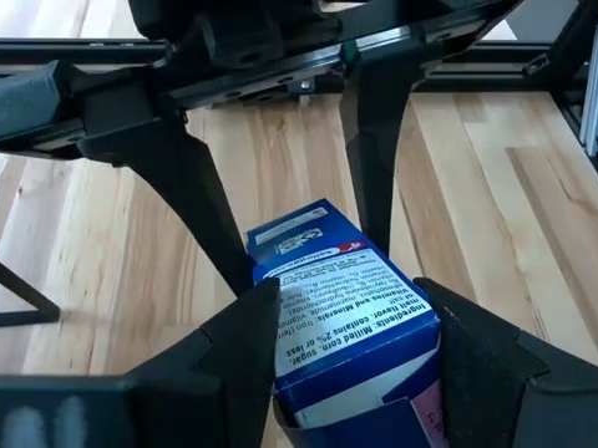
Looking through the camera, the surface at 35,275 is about 33.6 centimeters away.
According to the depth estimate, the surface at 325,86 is 46.1 centimeters from the camera.
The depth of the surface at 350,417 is 8.3 centimeters.
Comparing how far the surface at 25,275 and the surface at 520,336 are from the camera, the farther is the surface at 25,275.
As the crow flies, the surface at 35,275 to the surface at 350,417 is 33.9 centimeters.
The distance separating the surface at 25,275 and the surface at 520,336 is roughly 37.4 centimeters.
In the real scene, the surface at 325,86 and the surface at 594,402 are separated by 45.3 centimeters, point to point.
